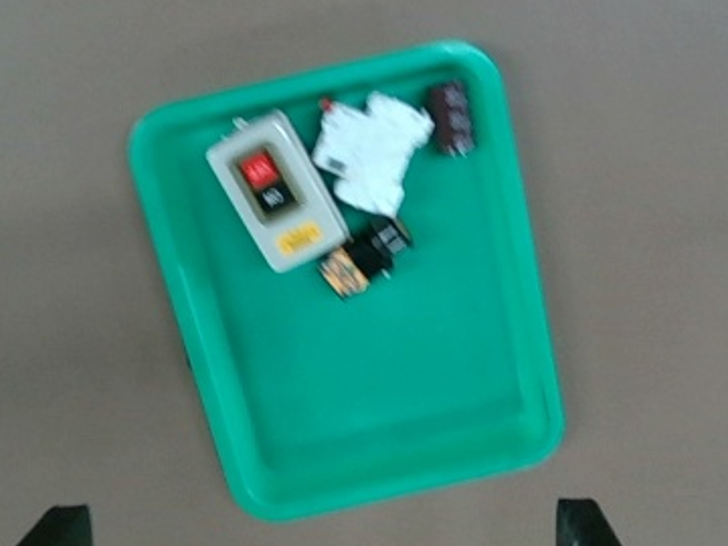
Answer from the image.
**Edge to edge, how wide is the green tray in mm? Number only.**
267

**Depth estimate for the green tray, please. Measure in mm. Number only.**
621

